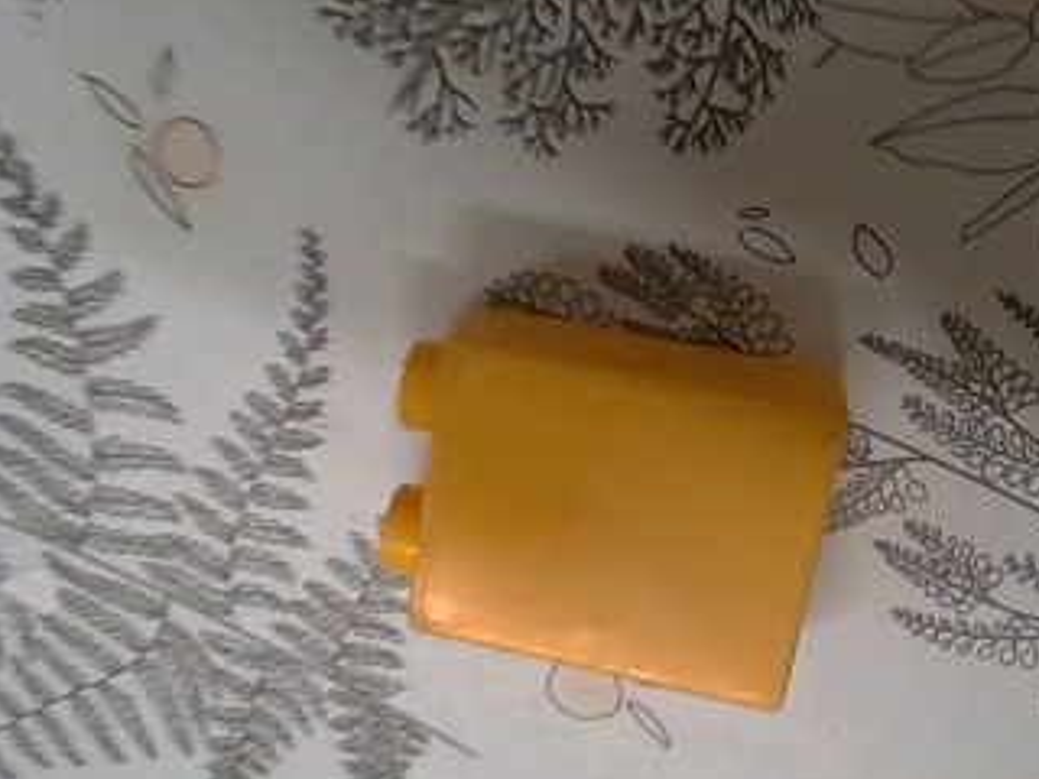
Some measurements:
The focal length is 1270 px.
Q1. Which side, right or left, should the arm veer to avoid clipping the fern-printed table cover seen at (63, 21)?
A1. right

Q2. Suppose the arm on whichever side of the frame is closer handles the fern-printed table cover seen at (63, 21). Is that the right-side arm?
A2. no

